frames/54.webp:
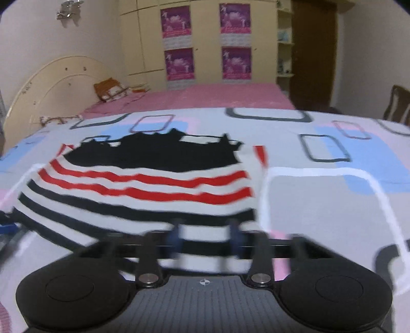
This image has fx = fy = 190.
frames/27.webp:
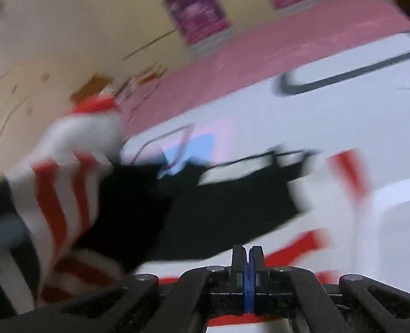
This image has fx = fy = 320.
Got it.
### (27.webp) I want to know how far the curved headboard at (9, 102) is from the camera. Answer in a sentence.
The distance from the camera to the curved headboard at (9, 102) is 1.503m.

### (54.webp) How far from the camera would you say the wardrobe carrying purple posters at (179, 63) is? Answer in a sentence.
As far as I can tell, the wardrobe carrying purple posters at (179, 63) is 2.203m from the camera.

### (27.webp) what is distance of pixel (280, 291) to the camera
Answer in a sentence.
Relative to the camera, pixel (280, 291) sits at a depth of 0.091m.

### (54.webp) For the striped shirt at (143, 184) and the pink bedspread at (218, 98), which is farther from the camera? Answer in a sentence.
For the striped shirt at (143, 184) versus the pink bedspread at (218, 98), the deeper object is the pink bedspread.

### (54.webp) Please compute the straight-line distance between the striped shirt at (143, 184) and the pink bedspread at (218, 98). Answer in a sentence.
The estimated distance from the pink bedspread at (218, 98) to the striped shirt at (143, 184) is 1.324m.

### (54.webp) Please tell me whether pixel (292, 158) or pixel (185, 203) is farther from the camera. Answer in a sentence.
Between pixel (292, 158) and pixel (185, 203), the object deeper in the scene is pixel (292, 158).

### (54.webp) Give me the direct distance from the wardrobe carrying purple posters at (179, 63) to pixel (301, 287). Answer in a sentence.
As the crow flies, the wardrobe carrying purple posters at (179, 63) to pixel (301, 287) is 2.674m.

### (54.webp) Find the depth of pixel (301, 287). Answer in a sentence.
Pixel (301, 287) sits 0.048m from the camera.

